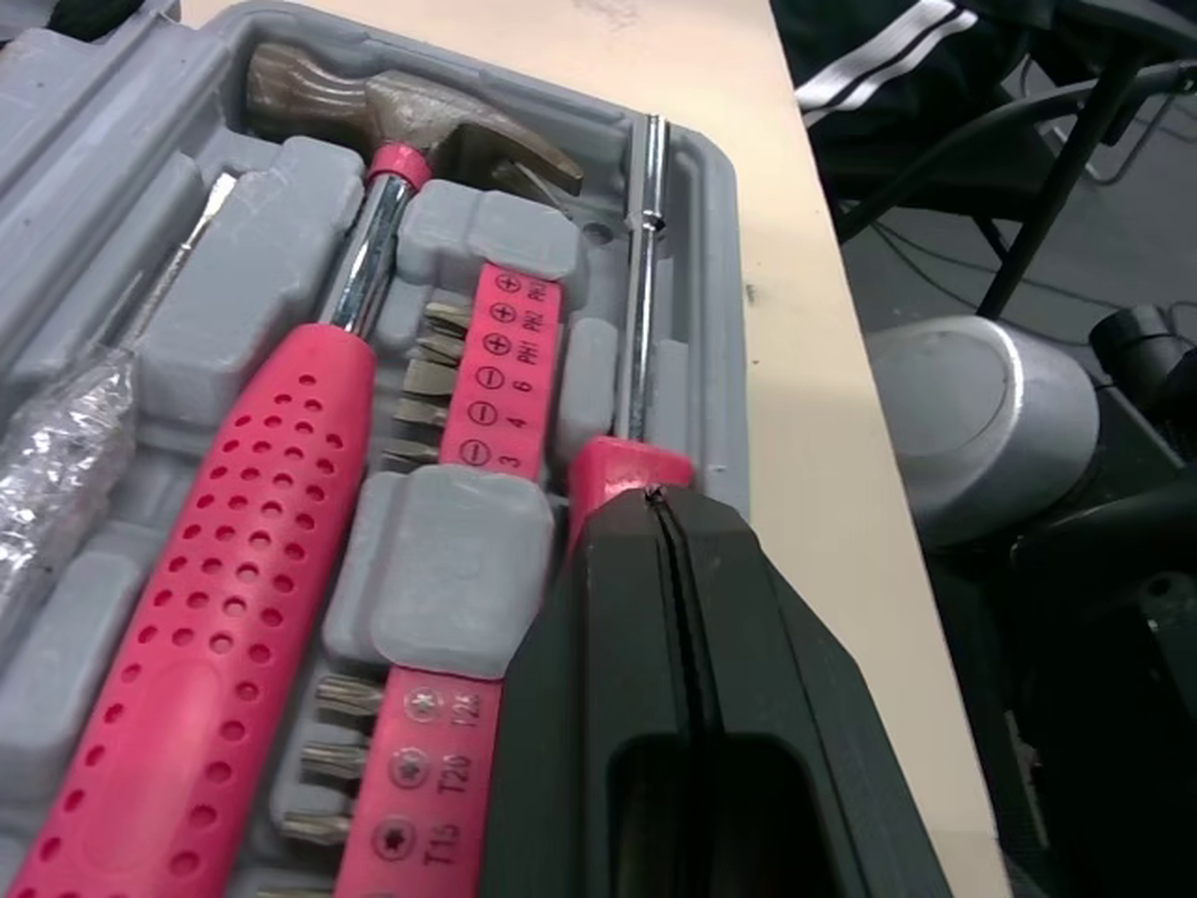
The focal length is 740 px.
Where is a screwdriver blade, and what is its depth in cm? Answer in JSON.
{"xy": [425, 378], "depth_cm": 12.9}
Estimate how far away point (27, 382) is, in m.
0.105
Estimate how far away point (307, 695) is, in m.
0.097
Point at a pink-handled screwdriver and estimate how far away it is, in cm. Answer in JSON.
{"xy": [612, 466], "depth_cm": 11.4}
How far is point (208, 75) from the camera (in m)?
0.150
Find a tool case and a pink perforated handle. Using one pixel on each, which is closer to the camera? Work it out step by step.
Tool case: at (122, 126), depth ≈ 13.4 cm
Pink perforated handle: at (152, 805), depth ≈ 8.0 cm
Comparison: 8.0 < 13.4
Closer: pink perforated handle
